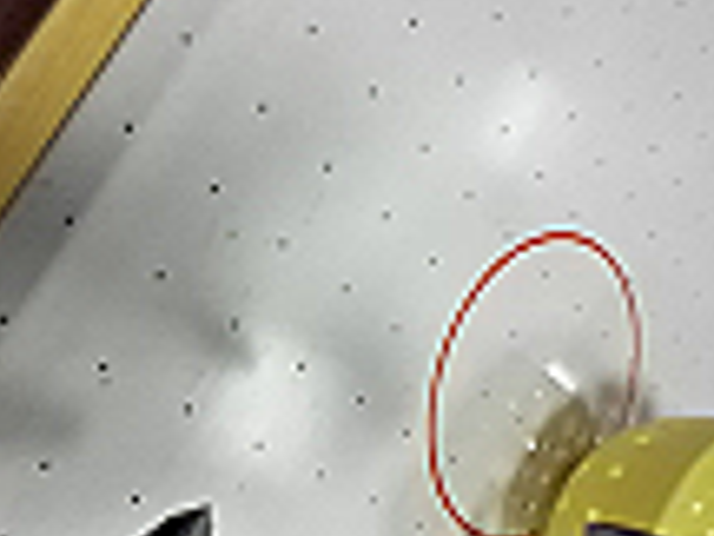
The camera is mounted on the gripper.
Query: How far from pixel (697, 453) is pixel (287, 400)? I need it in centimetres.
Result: That's roughly 14 centimeters.
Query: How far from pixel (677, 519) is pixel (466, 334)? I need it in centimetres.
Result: That's roughly 14 centimeters.
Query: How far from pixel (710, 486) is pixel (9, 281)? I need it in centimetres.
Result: That's roughly 28 centimeters.
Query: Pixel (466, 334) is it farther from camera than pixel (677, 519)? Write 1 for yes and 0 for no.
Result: 0
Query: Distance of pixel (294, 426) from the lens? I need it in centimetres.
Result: It's about 18 centimeters away.
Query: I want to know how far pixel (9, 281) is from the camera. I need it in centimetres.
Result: Somewhere near 13 centimeters.
